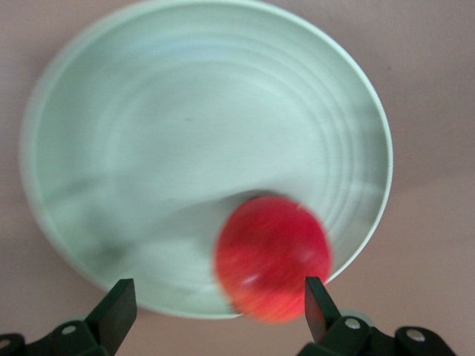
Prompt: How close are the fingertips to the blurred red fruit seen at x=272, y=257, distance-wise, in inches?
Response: Approximately 1.3 inches

